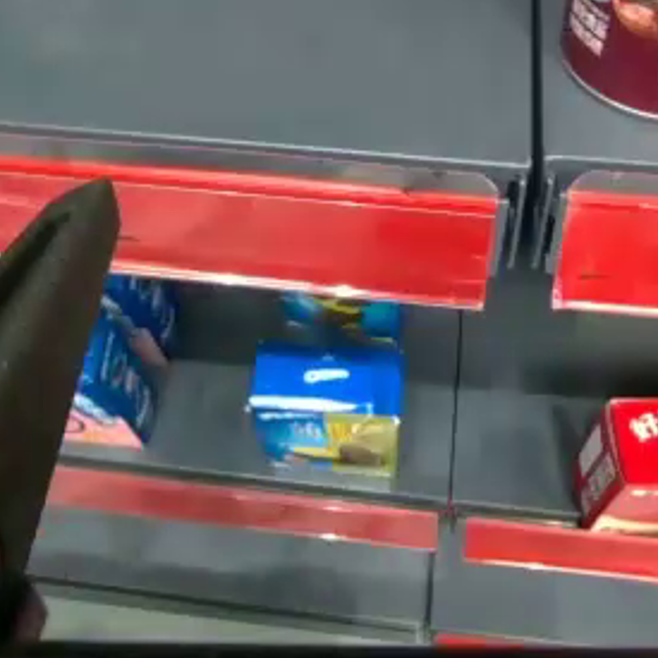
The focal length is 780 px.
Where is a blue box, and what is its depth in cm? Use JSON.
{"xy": [326, 398], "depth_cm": 45.9}
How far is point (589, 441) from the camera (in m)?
0.515
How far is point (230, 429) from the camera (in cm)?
56.1
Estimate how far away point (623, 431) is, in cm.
46.6
